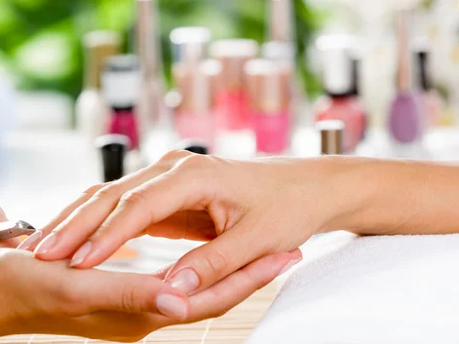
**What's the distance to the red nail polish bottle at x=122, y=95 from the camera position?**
about 102.0 cm

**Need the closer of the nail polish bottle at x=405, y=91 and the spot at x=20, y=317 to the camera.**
the spot at x=20, y=317

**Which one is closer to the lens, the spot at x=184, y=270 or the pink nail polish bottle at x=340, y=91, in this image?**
the spot at x=184, y=270

